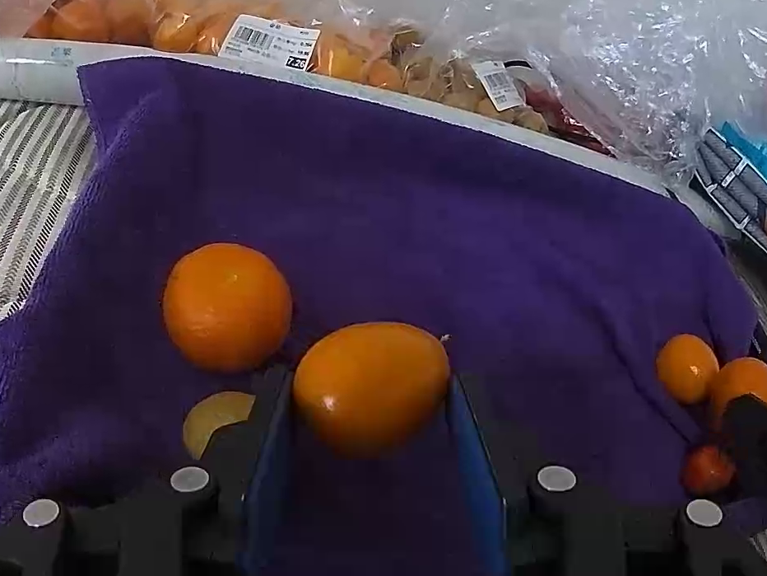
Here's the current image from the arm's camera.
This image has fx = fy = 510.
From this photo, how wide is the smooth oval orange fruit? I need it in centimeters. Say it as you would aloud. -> Three centimetres
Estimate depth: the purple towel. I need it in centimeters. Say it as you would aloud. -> Twenty-four centimetres
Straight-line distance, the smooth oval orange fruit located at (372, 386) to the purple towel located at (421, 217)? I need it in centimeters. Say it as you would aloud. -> Fourteen centimetres
